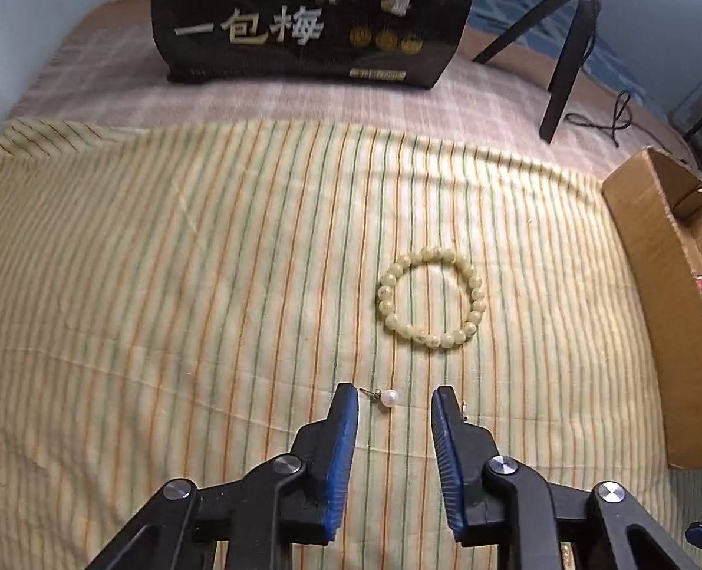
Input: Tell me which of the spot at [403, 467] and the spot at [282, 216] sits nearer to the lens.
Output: Between the spot at [403, 467] and the spot at [282, 216], the one closer to the camera is the spot at [403, 467].
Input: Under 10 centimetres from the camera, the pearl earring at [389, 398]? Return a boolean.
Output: False
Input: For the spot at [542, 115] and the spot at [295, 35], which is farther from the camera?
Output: Between the spot at [542, 115] and the spot at [295, 35], the one lying at greater depth is the spot at [542, 115].
